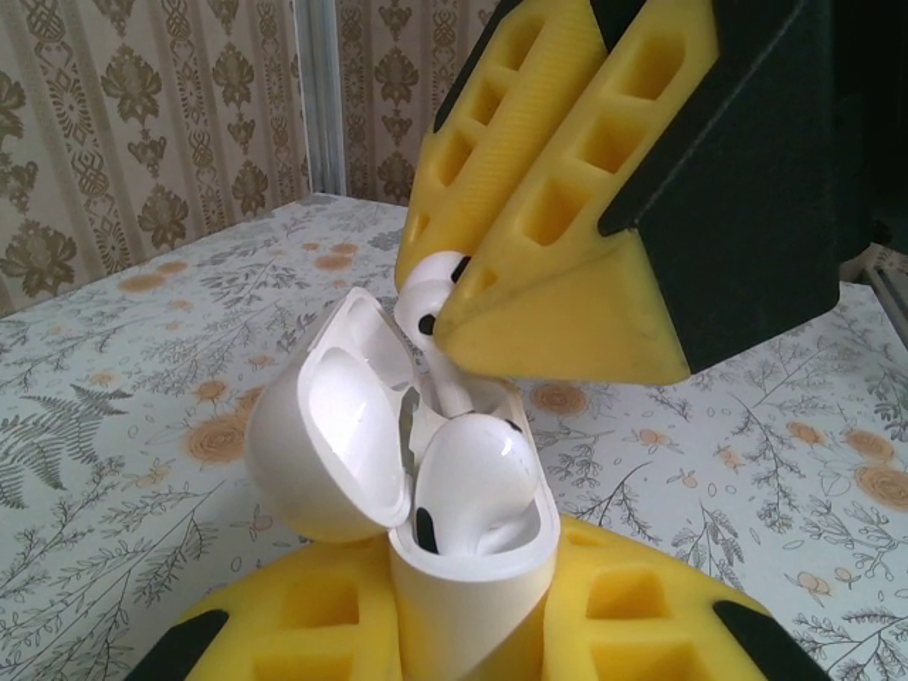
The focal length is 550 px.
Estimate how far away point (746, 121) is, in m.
0.064
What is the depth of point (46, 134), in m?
0.490
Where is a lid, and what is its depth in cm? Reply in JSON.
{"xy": [327, 460], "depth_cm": 5.8}
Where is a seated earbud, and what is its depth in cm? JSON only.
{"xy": [477, 481], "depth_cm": 6.5}
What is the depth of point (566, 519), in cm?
8.0
